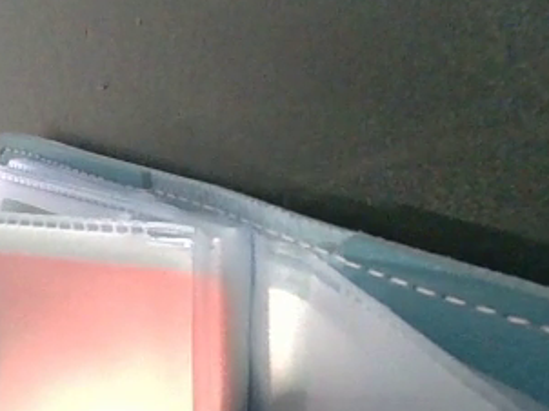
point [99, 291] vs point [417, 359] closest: point [417, 359]
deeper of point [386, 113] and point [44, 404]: point [44, 404]
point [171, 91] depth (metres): 0.102
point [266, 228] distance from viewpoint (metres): 0.087
